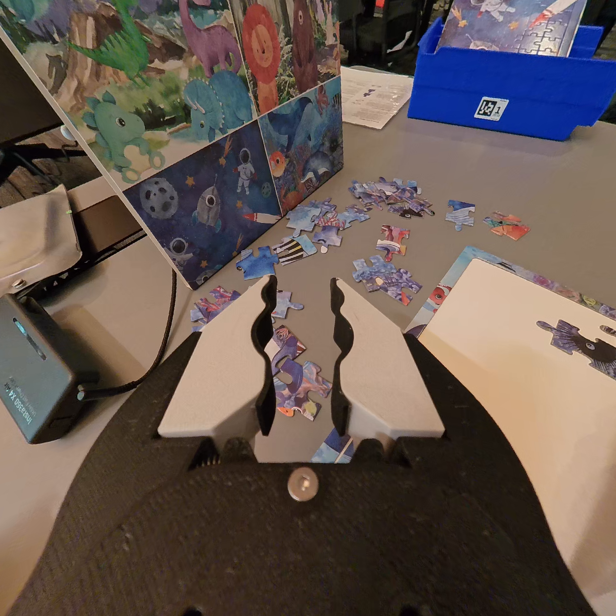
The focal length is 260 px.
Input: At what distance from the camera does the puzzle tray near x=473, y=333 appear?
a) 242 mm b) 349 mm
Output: a
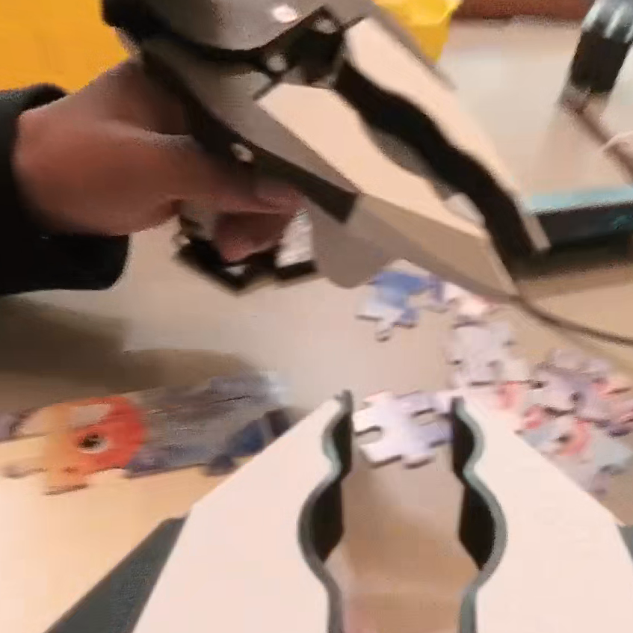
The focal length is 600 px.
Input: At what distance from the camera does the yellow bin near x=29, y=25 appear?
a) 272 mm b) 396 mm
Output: b
